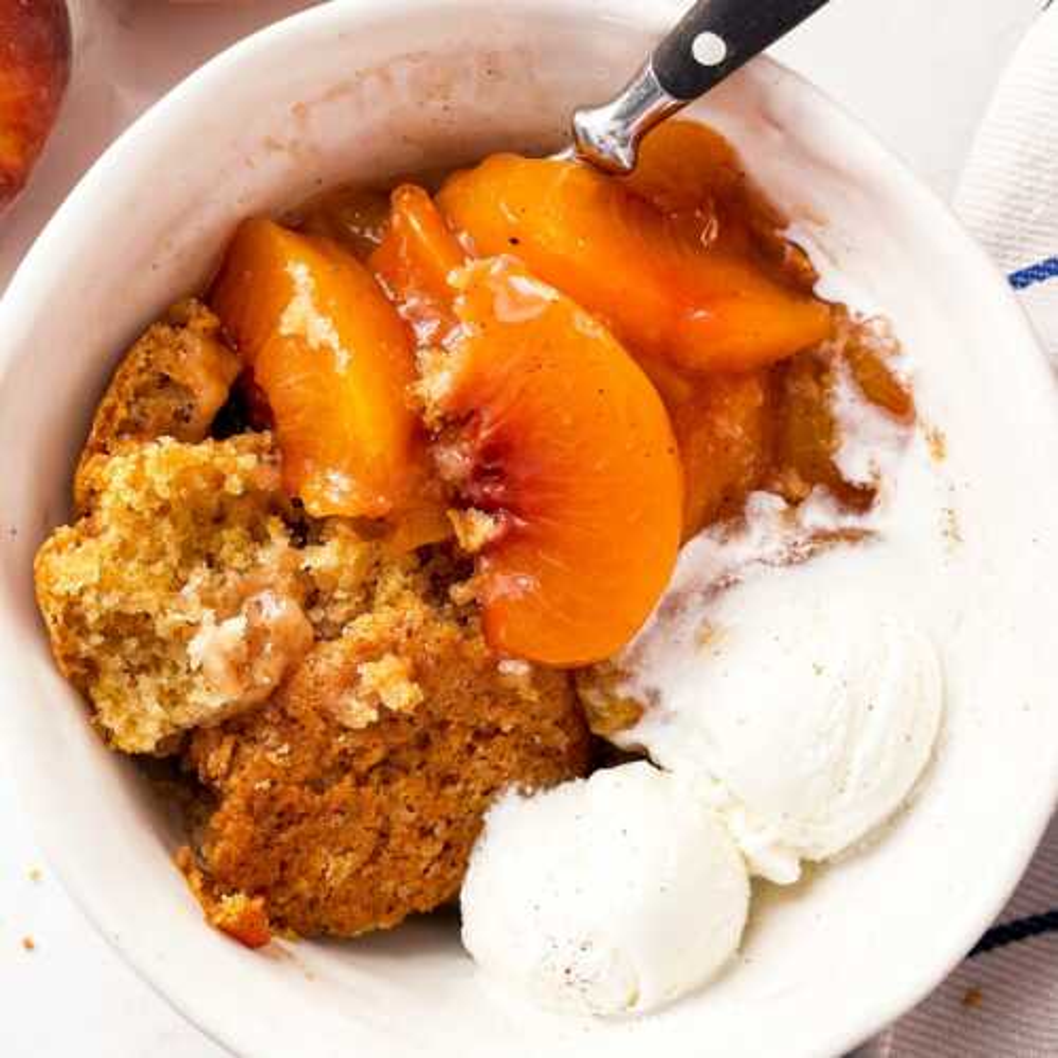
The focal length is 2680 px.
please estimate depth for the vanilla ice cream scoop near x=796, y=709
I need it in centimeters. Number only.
39.9
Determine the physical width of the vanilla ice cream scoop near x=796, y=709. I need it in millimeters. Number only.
45
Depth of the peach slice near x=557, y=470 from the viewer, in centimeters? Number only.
38.5
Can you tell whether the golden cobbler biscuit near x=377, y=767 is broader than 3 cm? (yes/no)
Yes
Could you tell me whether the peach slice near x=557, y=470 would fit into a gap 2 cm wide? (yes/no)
No
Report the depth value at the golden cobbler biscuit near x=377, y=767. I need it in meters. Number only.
0.396
